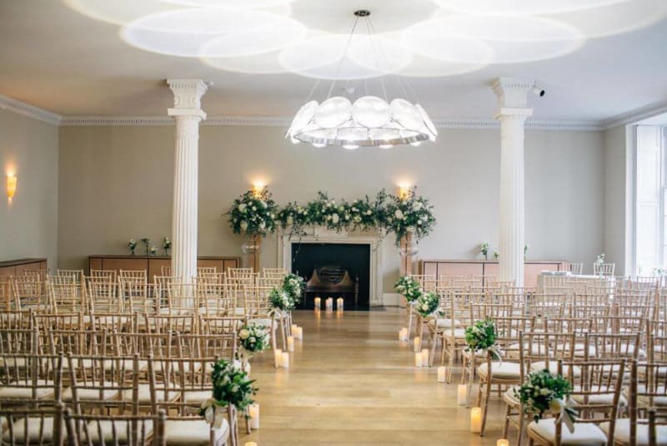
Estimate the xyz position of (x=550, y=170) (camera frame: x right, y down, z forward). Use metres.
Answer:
(5.35, -1.28, 14.07)

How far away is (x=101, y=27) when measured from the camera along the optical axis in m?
7.29

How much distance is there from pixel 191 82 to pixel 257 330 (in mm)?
5974

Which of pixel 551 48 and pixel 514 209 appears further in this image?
pixel 514 209

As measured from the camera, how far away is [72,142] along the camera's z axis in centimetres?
1414

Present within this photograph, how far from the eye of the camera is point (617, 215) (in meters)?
13.4

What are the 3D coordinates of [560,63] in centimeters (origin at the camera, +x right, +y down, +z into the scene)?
(347, -244, 873)

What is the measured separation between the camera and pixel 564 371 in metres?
5.35

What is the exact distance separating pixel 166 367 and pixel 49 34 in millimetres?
5600

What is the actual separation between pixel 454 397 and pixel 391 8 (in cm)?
446

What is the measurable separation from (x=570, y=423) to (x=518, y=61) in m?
6.47

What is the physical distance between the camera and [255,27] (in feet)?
23.7

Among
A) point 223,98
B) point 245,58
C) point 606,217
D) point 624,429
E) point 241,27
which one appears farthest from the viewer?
point 606,217

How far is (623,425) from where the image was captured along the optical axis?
12.7 ft

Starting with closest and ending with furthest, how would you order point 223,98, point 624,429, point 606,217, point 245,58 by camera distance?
point 624,429, point 245,58, point 223,98, point 606,217

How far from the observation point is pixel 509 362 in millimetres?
5582

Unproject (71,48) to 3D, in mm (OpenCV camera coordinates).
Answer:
(-3741, -2492, 8156)

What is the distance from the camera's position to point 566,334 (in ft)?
14.5

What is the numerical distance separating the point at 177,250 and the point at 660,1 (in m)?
7.92

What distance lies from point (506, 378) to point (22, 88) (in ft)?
33.3

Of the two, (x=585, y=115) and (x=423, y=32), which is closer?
(x=423, y=32)

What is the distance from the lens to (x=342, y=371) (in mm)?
7277
